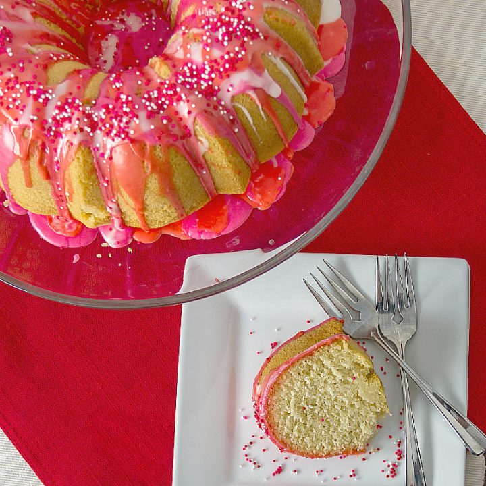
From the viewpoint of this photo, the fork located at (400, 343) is 25.8 inches away.
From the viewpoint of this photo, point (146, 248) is 24.6 inches away.
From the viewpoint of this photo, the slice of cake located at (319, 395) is 26.2 inches away.
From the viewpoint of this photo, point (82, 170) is 22.2 inches away.
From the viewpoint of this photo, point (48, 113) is 21.9 inches away.
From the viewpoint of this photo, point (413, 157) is 27.1 inches away.
